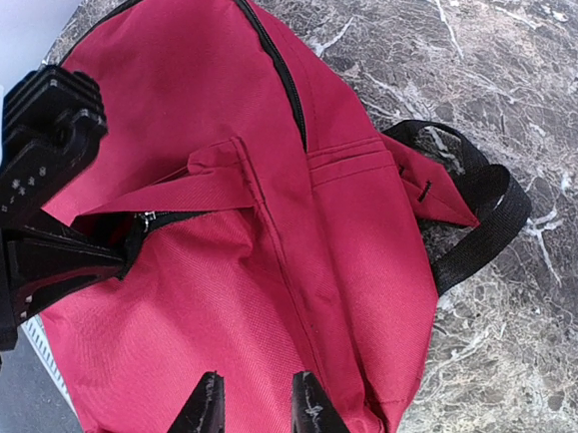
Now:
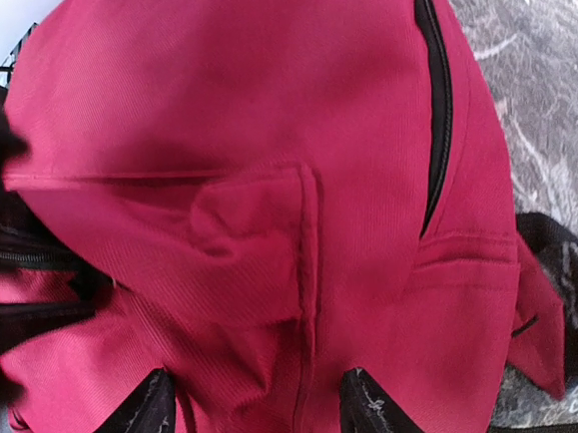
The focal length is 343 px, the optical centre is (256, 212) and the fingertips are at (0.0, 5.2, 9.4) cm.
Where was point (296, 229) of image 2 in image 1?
[238, 164]
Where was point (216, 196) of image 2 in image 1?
[197, 157]
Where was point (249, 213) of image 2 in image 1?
[213, 159]
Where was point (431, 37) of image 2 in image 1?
[272, 53]
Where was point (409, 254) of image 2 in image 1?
[301, 160]
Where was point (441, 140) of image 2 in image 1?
[294, 101]
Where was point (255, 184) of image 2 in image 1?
[211, 147]
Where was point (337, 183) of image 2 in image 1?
[251, 138]
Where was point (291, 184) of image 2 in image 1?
[228, 144]
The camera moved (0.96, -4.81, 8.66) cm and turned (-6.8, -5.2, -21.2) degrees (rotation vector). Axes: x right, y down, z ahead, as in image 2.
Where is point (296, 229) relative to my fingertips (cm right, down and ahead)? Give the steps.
In image 1: (238, 164)
Lens distortion: small
Without the rotation = (238, 164) rotated by (6.8, 5.2, 21.2) degrees = (295, 125)
Shift in y = 125 − 229 = -104 px
Pixels from centre = 125 − 212 = -87 px
Depth = (focal length × move down − pixels from centre × move ahead) / shift = (343 × (-4.81) − (-87) × 8.66) / (-104) = (-1649.83 − (-753.42)) / (-104) = -896.41 / (-104) = 8.6 cm
Right of the camera = (x − centre x) × depth / focal length = (296 − 256) × 8.6 / 343 = 1.0 cm
Down from the camera = (y − centre y) × depth / focal length = (229 − 212) × 8.6 / 343 = 0.4 cm
From the fingertips = (right, down, depth) − fingertips = (1.0, 0.4, 8.6) − (0.0, 5.2, 9.4) = (1.0, -4.8, -0.8) cm
Between the fingers? no
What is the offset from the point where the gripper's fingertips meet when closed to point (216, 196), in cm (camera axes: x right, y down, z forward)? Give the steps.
In image 1: (197, 157)
Lens distortion: small
Without the rotation = (197, 157) rotated by (6.8, 5.2, 21.2) degrees = (259, 103)
Shift in y = 103 − 196 = -93 px
Pixels from centre = 103 − 212 = -109 px
Depth = (focal length × move down − pixels from centre × move ahead) / shift = (343 × (-4.81) − (-109) × 8.66) / (-93) = (-1649.83 − (-943.94)) / (-93) = -705.89 / (-93) = 7.6 cm
Right of the camera = (x − centre x) × depth / focal length = (216 − 256) × 7.6 / 343 = -0.9 cm
Down from the camera = (y − centre y) × depth / focal length = (196 − 212) × 7.6 / 343 = -0.4 cm
From the fingertips = (right, down, depth) − fingertips = (-0.9, -0.4, 7.6) − (0.0, 5.2, 9.4) = (-0.9, -5.6, -1.8) cm
Between the fingers? no
